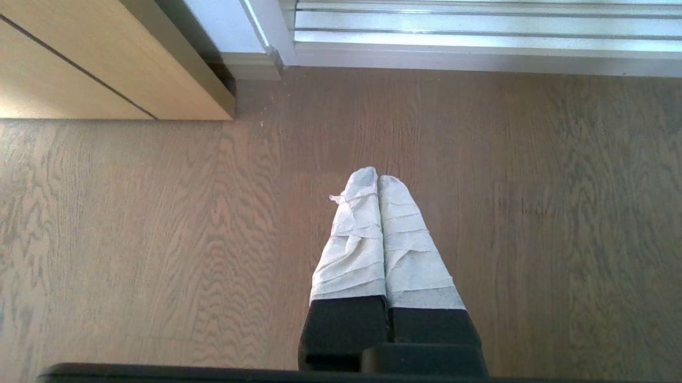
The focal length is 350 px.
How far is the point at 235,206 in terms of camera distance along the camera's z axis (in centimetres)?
62.1

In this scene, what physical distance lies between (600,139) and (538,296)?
0.306m

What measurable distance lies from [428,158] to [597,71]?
0.347 metres

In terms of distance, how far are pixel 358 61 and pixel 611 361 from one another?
665 millimetres

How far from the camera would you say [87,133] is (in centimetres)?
66.0

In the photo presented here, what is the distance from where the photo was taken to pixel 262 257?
1.977 ft

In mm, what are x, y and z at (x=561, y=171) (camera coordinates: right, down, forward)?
(382, -43, 615)

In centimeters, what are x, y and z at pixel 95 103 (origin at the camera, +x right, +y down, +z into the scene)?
(-42.7, -15.7, 58.3)

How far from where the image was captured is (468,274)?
590mm

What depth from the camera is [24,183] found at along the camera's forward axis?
65.2 cm

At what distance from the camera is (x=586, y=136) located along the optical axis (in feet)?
2.048

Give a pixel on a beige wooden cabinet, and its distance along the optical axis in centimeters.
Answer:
(106, 68), 46.8 centimeters

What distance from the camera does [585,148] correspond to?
2.036 ft

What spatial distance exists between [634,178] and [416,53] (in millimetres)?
440

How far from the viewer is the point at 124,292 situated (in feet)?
1.976
